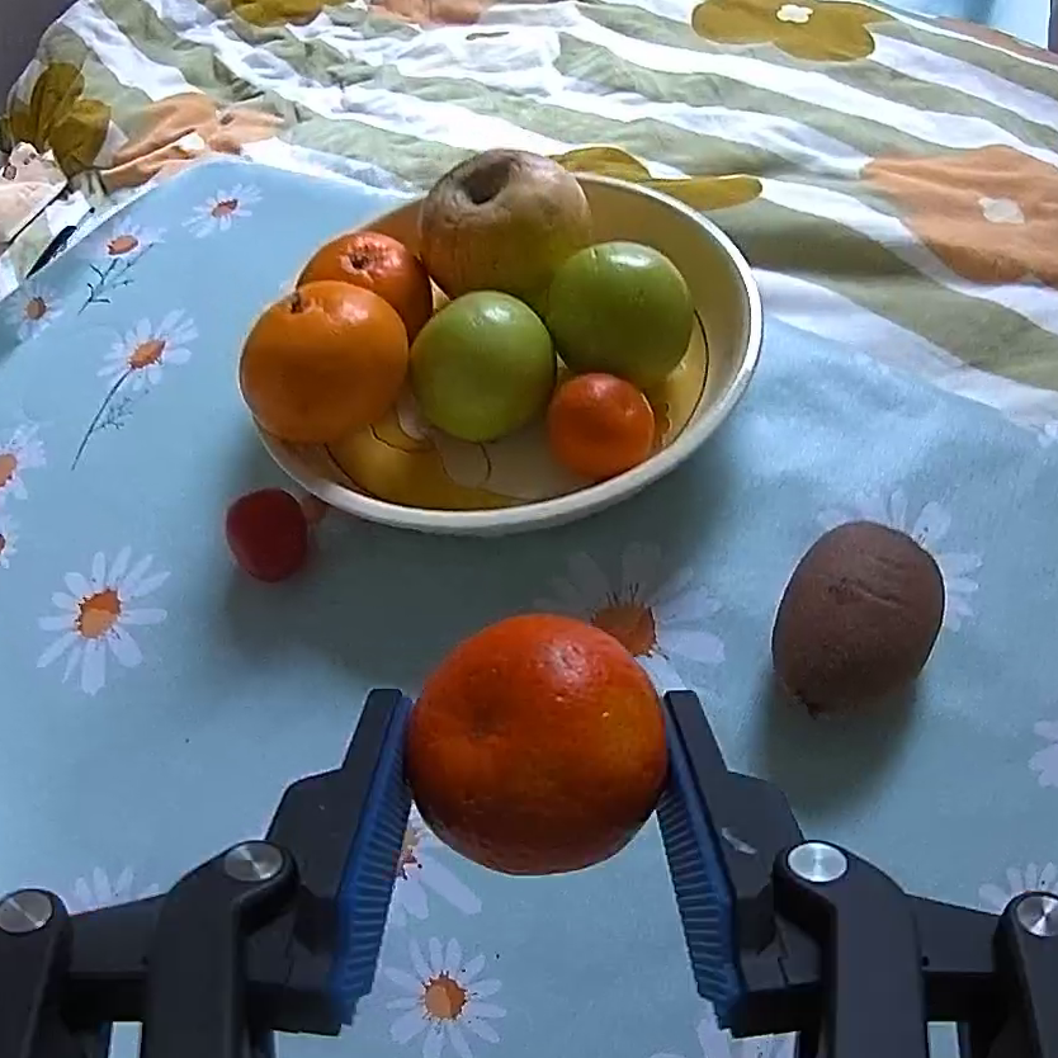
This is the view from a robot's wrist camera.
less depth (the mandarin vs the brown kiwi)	the mandarin
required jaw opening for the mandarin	3.6 centimetres
